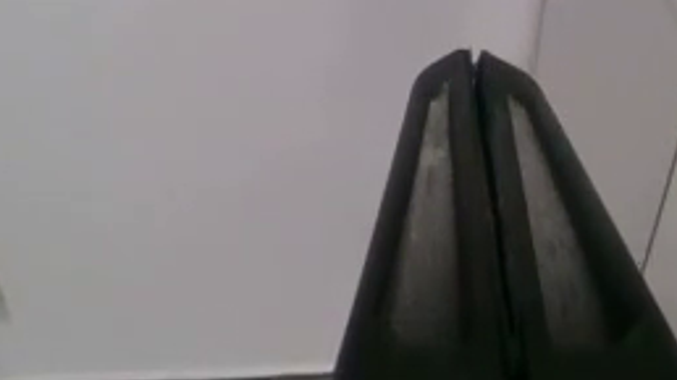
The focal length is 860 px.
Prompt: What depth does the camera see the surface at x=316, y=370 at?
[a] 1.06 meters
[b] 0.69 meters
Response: [a] 1.06 meters

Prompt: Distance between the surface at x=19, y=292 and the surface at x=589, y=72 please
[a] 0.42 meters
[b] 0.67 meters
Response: [b] 0.67 meters

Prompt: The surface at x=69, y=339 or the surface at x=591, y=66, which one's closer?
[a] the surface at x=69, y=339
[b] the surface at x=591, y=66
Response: [b] the surface at x=591, y=66

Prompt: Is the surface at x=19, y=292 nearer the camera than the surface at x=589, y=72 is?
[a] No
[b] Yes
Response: [a] No

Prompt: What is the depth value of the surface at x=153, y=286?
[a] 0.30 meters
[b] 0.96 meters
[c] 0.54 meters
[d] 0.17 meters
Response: [b] 0.96 meters

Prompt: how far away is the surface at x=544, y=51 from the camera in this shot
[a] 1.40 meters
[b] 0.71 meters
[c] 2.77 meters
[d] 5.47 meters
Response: [b] 0.71 meters

